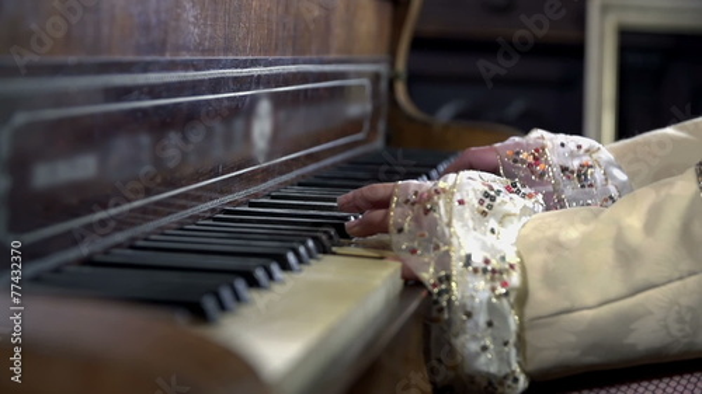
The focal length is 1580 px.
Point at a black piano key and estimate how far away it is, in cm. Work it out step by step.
Pixel: (149, 283)
Endpoints: (41, 276), (233, 295)
Apparent size = sqrt((233 - 41)^2 + (295 - 276)^2) = 193 px
Actual size ≈ 9.7 cm
Depth = focal length * actual size / apparent size = 1580 * 9.7 / 193 = 79.4 cm
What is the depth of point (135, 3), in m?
0.90
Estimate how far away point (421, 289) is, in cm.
93.6
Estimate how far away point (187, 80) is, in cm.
95.7
